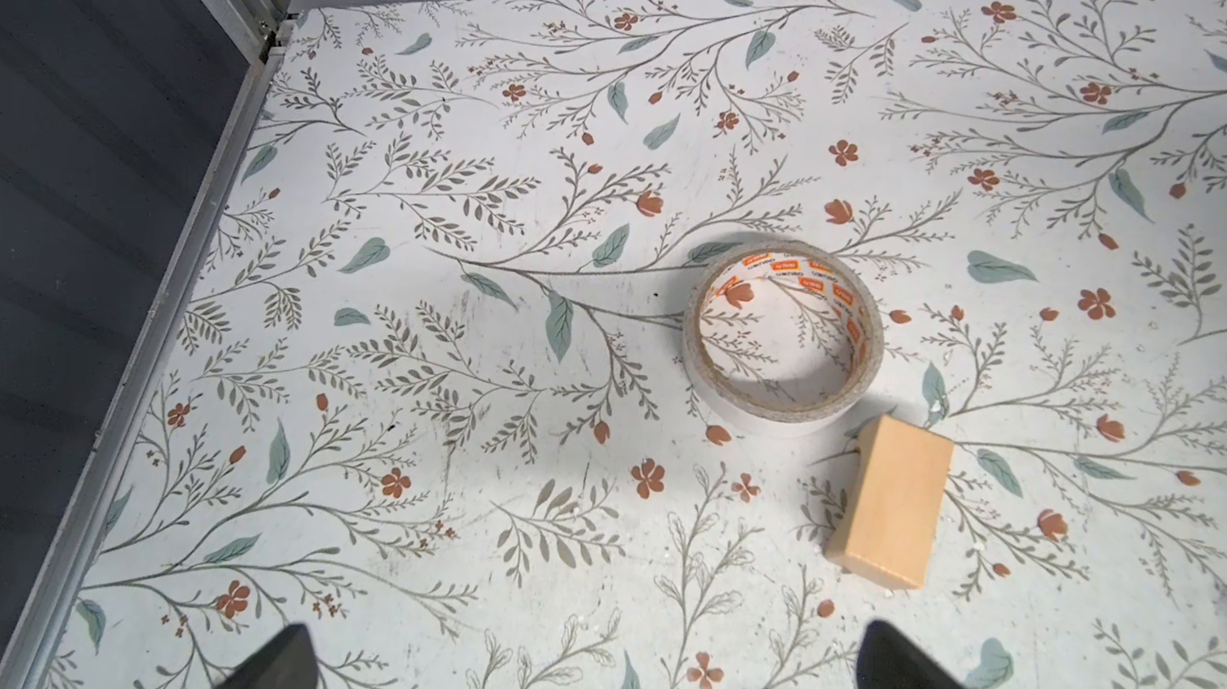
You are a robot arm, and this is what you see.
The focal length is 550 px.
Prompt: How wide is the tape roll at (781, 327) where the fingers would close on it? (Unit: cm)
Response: Approximately 9.1cm.

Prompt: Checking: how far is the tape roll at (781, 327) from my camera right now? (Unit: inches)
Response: It's roughly 11.2in from the lens.

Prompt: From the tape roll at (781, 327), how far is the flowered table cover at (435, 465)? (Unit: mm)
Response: Approximately 191mm.

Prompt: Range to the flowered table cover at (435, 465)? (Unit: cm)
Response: 28.1cm, roughly.

